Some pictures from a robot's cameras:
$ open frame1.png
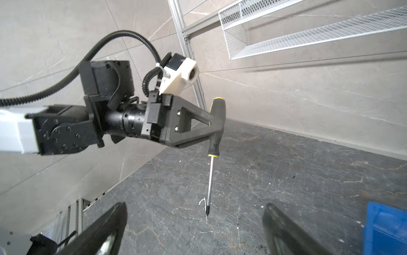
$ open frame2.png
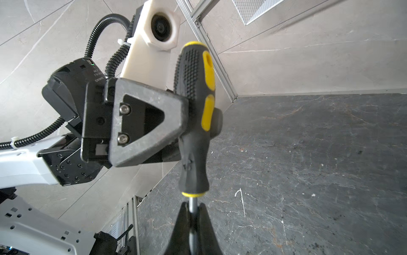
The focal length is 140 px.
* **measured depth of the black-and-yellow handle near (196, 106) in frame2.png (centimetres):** 7.3
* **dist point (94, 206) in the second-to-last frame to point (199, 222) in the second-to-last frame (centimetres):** 41.2
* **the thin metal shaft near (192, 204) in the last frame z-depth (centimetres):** 7.8
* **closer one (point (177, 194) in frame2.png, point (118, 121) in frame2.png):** point (118, 121) in frame2.png
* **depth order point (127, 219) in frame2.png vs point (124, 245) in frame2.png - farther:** point (127, 219) in frame2.png
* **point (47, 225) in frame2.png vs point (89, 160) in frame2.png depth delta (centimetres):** 19.5
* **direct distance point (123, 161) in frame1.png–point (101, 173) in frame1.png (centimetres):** 9.3
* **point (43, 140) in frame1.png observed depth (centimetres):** 19.2
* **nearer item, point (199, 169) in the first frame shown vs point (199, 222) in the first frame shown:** point (199, 222) in the first frame shown
